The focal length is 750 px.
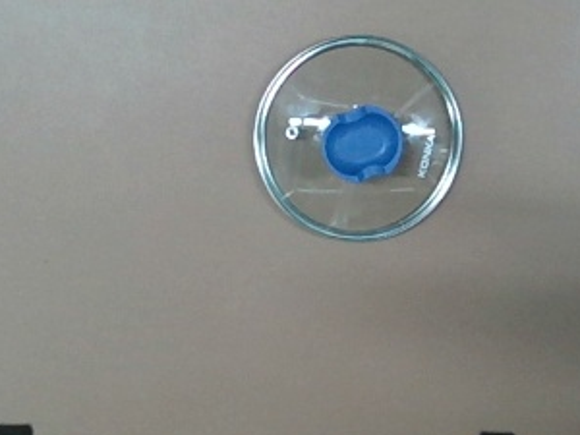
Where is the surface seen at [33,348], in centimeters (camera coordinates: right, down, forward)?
(-22.6, 11.6, 66.8)

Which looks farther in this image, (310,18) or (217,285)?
(217,285)

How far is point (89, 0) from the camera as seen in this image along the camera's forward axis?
0.616 m

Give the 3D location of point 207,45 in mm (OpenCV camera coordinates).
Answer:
(-68, -143, 619)

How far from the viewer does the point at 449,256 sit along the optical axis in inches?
25.30

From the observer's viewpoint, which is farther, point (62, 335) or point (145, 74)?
point (62, 335)

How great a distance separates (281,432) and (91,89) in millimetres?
340

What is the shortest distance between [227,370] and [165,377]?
0.182 feet

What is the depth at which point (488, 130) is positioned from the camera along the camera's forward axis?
62.4 centimetres

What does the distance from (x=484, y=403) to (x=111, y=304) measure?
33.9 cm

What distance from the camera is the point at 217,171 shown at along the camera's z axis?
0.637 meters

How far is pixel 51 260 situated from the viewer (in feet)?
2.146

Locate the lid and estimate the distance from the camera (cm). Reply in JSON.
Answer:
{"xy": [358, 138], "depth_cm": 57.4}

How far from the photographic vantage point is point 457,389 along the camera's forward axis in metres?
0.662

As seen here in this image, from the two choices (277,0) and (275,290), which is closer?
(277,0)

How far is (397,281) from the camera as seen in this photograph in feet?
2.125

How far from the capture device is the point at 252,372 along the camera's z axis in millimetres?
665

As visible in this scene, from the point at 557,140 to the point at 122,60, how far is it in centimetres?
37.0
